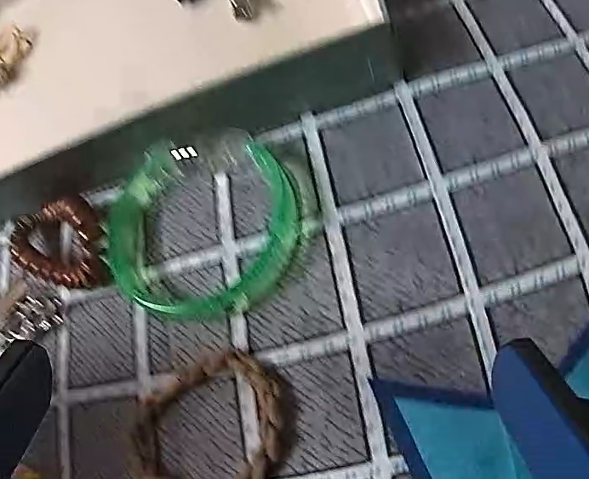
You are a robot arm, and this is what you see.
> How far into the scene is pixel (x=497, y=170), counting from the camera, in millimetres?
Around 173 mm.
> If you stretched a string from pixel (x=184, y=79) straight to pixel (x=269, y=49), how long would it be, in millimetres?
Straight line: 43 mm.
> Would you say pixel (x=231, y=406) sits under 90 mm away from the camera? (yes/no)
no
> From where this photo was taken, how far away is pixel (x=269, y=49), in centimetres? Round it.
Its depth is about 23 cm.
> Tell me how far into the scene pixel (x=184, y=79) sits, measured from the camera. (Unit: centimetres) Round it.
Maybe 23 cm.
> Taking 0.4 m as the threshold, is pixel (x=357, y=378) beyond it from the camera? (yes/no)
no
